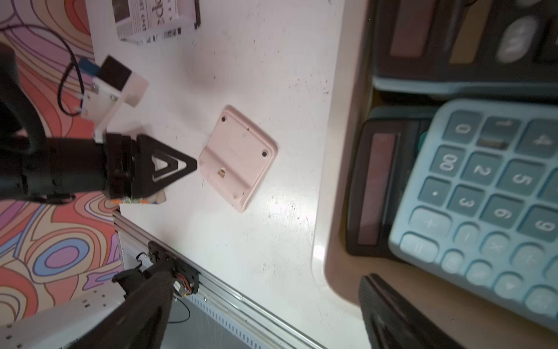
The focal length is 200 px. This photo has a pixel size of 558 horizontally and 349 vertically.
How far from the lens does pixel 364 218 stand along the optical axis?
0.569 ft

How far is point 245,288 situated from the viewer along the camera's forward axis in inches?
17.02

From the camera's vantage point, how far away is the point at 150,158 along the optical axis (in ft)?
0.77

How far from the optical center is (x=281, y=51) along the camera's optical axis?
276mm

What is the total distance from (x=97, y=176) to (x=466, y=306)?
350 millimetres

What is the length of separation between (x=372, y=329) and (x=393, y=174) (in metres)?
0.11

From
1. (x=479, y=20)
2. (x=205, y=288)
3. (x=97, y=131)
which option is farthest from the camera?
(x=205, y=288)

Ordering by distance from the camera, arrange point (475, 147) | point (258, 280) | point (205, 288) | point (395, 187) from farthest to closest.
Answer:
point (205, 288) > point (258, 280) > point (395, 187) > point (475, 147)

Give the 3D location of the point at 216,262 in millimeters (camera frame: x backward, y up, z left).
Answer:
(-462, -195, 124)

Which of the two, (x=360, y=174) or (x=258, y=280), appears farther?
(x=258, y=280)

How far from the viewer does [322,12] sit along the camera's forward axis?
0.24 metres

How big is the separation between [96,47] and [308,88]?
1.858 feet

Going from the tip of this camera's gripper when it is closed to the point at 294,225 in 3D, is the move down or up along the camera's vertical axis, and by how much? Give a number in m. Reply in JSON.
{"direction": "down", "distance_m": 0.030}

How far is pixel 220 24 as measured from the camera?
0.31 m

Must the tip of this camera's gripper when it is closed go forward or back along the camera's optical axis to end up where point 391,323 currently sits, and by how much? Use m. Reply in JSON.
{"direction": "back", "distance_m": 0.020}

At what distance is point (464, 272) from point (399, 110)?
0.393 ft

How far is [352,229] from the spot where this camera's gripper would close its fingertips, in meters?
0.11

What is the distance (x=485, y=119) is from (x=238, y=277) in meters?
0.45

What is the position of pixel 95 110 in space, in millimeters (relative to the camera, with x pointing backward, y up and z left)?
(-228, 70, 203)

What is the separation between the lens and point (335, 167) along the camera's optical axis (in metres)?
0.13

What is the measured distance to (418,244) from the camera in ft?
0.49

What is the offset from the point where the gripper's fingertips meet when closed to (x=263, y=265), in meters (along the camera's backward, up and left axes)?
(-0.295, -0.118, 0.013)

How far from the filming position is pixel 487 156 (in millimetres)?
122

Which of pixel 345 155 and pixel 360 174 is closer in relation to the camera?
pixel 345 155

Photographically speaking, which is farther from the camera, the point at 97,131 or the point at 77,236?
the point at 77,236

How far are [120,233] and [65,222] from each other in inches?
5.67

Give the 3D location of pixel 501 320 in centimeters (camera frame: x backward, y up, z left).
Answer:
(-13.2, -9.2, -15.7)
